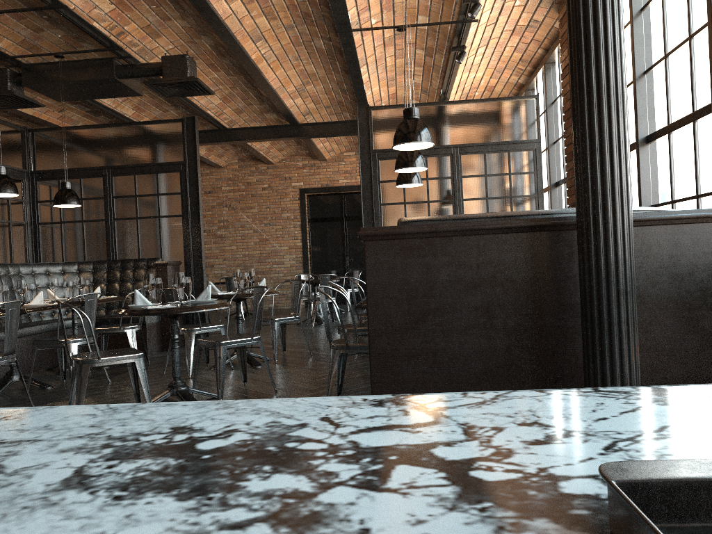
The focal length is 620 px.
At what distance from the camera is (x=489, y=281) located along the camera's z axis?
264 centimetres

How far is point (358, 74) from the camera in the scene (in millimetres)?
8090

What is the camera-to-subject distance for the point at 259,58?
7.47 metres

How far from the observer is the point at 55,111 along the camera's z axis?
381 inches

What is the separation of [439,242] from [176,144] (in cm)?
652

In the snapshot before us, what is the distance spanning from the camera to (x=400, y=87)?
31.3 feet

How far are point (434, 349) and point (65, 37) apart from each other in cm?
631

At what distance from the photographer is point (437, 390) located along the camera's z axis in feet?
8.72

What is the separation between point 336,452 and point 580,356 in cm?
249

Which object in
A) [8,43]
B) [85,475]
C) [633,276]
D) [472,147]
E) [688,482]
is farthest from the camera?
[472,147]

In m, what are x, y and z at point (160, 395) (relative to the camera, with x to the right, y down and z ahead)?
(-1.44, 0.95, 4.53)

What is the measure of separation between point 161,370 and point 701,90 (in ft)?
17.5

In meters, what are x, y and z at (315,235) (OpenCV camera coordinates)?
(-1.00, -0.78, 15.18)

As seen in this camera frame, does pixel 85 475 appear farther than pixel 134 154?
No

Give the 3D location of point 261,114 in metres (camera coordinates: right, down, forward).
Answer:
(-1.66, -2.67, 10.80)

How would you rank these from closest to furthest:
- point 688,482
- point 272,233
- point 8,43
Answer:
point 688,482, point 8,43, point 272,233

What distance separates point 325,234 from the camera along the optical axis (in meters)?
15.2

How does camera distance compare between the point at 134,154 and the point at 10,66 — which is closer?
the point at 10,66

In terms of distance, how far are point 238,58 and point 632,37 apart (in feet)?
14.2

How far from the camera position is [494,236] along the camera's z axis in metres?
2.63

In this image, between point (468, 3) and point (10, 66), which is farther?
point (10, 66)

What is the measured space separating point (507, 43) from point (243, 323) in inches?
258

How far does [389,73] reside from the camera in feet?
28.6
